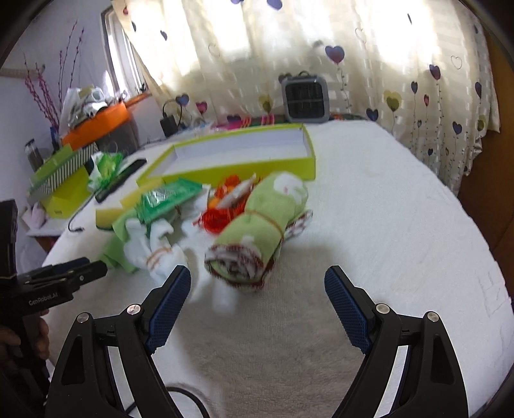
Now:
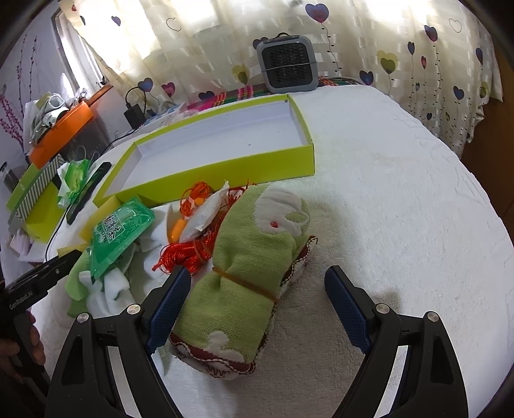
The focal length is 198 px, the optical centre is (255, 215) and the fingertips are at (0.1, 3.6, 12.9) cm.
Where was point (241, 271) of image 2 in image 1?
[265, 209]
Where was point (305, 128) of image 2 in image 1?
[311, 147]
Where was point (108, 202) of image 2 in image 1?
[152, 182]
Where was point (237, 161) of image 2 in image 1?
[259, 163]
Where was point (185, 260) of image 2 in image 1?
[219, 221]
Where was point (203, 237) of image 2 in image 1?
[234, 207]
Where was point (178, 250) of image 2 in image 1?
[215, 213]
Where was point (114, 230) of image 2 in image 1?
[164, 194]
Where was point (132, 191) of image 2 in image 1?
[173, 177]
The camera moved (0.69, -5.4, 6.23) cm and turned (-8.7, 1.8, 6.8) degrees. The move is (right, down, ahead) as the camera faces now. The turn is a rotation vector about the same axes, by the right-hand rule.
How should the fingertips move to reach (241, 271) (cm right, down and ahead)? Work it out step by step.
Same point in image 1: (265, 209)
Lens distortion: small
Without the rotation = (265, 209) rotated by (8.7, -1.8, -6.8) degrees = (256, 178)
Shift in y = 178 - 271 = -93 px
Pixels from centre = 178 - 215 = -37 px
Depth = (focal length * move down - pixels from centre * move ahead) / shift = (198 * (-5.4) - (-37) * 6.23) / (-93) = (-1069.2 - (-230.51)) / (-93) = -838.69 / (-93) = 9.0 cm
Right of the camera = (x - centre x) * depth / focal length = (241 - 255) * 9.0 / 198 = -0.6 cm
Down from the camera = (y - centre y) * depth / focal length = (271 - 215) * 9.0 / 198 = 2.5 cm
From the fingertips = (right, down, depth) - fingertips = (-0.6, 2.5, 9.0) - (0.1, 3.6, 12.9) = (-0.7, -1.1, -3.9) cm
Is that point where the fingertips would close? no
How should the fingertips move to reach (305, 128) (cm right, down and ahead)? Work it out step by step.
Same point in image 1: (311, 147)
Lens distortion: small
Without the rotation = (311, 147) rotated by (8.7, -1.8, -6.8) degrees = (297, 106)
Shift in y = 106 - 128 = -22 px
Pixels from centre = 106 - 215 = -109 px
Depth = (focal length * move down - pixels from centre * move ahead) / shift = (198 * (-5.4) - (-109) * 6.23) / (-22) = (-1069.2 - (-679.07)) / (-22) = -390.13 / (-22) = 17.7 cm
Right of the camera ~ 5.0 cm
Down from the camera ~ -8.7 cm
From the fingertips = (right, down, depth) - fingertips = (5.0, -8.7, 17.7) - (0.1, 3.6, 12.9) = (4.9, -12.3, 4.8) cm
Is that point where the fingertips would close? no
